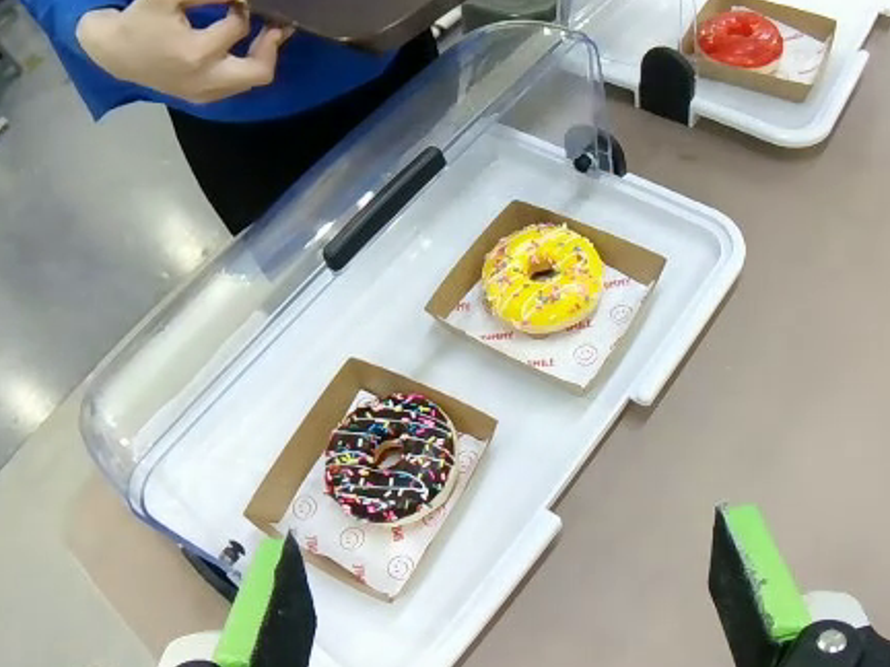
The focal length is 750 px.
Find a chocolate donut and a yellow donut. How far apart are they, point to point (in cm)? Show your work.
Chocolate donut: pixel (406, 425), depth ≈ 50.1 cm
Yellow donut: pixel (544, 270), depth ≈ 57.4 cm
Gap in the image plane ≈ 14.8 cm
Depth gap = 57.4 - 50.1 = 7.3 cm
Total distance = √(gap in the image plane² + depth gap²) = √(14.8² + 7.3²) = 16.5 cm
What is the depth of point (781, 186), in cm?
61.8
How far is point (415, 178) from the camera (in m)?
0.413
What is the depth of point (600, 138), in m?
0.590
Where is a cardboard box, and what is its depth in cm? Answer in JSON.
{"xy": [814, 23], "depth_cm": 70.3}
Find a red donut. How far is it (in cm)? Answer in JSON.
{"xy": [736, 38], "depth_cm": 68.6}
